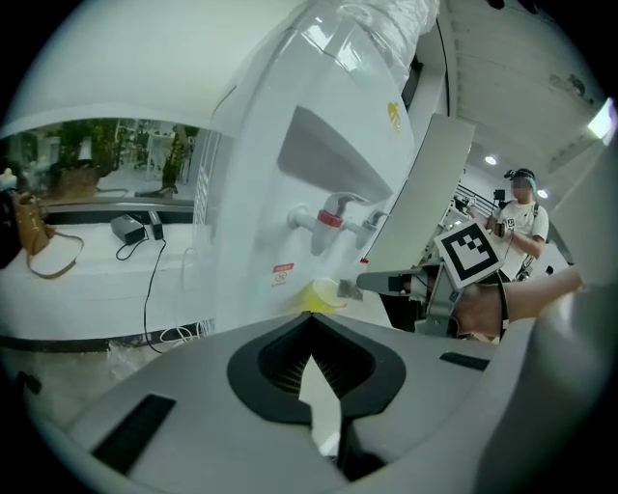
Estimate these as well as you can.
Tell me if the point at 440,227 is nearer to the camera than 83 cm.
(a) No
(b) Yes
(a)
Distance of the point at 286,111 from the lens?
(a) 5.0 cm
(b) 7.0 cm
(b)
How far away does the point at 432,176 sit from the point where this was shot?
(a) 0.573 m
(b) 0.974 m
(b)
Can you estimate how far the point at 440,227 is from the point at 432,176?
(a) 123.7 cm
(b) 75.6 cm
(b)
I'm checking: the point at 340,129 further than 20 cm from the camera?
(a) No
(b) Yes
(a)
